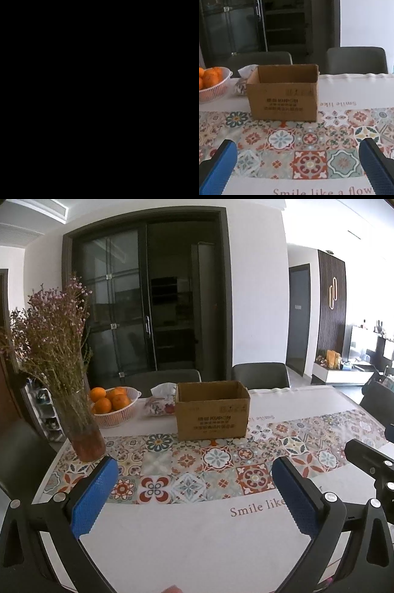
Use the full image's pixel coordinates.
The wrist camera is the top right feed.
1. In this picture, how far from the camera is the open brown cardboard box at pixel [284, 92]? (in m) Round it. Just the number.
0.58
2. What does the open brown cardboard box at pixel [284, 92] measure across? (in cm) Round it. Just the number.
24
